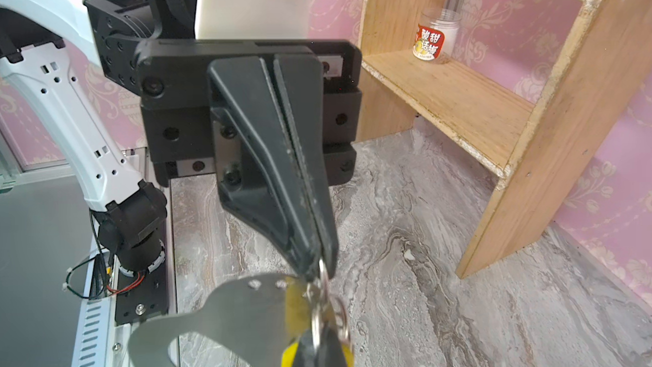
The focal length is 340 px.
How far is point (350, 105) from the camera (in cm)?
17.1
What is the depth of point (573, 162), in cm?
50.4
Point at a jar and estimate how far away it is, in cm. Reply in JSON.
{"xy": [439, 23], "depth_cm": 66.7}
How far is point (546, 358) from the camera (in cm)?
48.1
